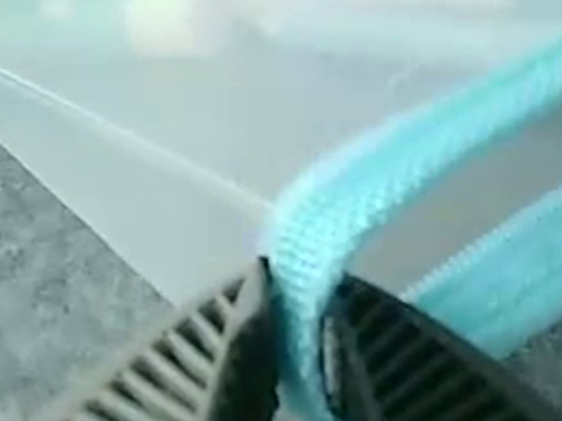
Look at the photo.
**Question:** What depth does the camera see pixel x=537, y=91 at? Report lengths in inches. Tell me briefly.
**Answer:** Roughly 5.1 in.

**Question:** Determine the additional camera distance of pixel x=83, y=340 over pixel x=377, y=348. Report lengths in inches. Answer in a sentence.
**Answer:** Pixel x=83, y=340 is farther by 4.8 in.

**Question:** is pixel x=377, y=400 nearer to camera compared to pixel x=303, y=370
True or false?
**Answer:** true

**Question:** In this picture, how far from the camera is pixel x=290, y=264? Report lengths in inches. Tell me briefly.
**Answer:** Around 4.8 in.

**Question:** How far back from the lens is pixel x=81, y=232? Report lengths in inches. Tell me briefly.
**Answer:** Somewhere near 9.5 in.

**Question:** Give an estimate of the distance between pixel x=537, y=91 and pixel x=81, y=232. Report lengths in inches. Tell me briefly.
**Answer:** Around 5.5 in.

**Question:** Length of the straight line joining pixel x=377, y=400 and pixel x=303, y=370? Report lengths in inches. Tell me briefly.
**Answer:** Around 0.9 in, point to point.

